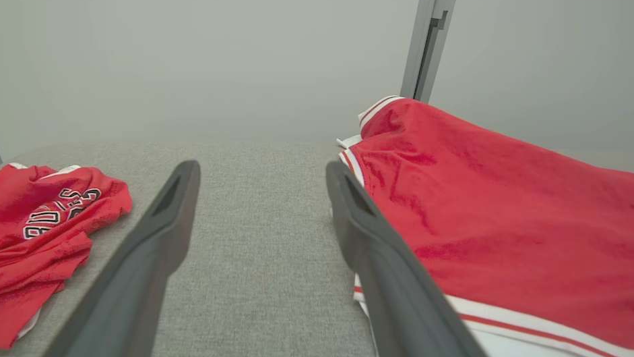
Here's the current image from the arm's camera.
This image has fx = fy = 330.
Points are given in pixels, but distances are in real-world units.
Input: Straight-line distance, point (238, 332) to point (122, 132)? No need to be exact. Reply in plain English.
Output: About 26 inches.
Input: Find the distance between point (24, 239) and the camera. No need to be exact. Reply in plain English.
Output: 8 inches or so.
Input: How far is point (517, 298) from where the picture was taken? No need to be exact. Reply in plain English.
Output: Looks like 9 inches.
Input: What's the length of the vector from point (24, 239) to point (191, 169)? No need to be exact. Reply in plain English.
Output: 8 inches or so.
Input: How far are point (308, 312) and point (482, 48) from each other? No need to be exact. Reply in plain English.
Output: I'd say 25 inches.
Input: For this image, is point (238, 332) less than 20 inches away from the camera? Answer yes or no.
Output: yes
